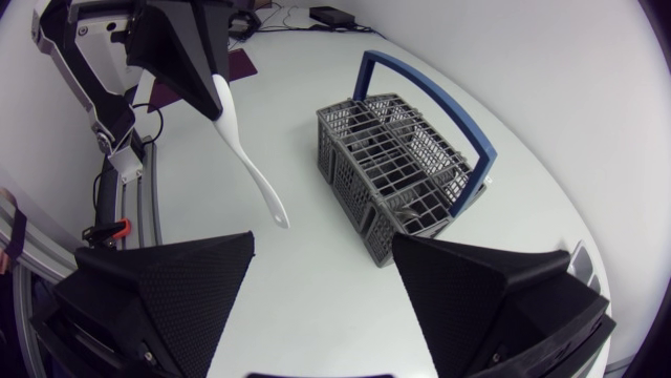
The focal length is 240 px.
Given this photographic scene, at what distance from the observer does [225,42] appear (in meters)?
0.120

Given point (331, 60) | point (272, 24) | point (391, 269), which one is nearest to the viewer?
point (391, 269)

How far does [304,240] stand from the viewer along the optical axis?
1.108 feet

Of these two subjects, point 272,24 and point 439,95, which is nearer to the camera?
point 439,95

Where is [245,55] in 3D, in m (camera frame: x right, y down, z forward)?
(-0.277, -0.421, 0.716)

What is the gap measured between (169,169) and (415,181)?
1.457 feet

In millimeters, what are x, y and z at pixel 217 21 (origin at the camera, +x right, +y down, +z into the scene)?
(-67, -97, 114)

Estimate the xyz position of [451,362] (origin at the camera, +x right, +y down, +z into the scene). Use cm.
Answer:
(3.9, 5.8, 5.0)

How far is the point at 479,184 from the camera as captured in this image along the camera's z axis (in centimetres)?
19.7

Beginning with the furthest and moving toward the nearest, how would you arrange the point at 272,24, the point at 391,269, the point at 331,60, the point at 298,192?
the point at 272,24 > the point at 331,60 > the point at 298,192 > the point at 391,269

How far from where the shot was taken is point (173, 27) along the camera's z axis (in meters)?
0.084

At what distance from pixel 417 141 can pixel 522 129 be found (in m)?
0.515

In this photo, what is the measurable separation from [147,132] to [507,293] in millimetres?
670

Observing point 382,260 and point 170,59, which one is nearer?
point 170,59

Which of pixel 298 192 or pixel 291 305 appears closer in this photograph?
pixel 291 305

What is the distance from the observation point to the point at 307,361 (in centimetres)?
23.3

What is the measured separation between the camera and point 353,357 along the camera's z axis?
0.781ft

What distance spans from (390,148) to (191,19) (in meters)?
0.262

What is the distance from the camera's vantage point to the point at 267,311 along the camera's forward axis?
272 mm

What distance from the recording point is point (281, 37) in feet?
2.715

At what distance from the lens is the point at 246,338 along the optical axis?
0.246 meters

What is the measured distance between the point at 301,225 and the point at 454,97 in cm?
58.7

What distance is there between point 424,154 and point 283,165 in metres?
0.242
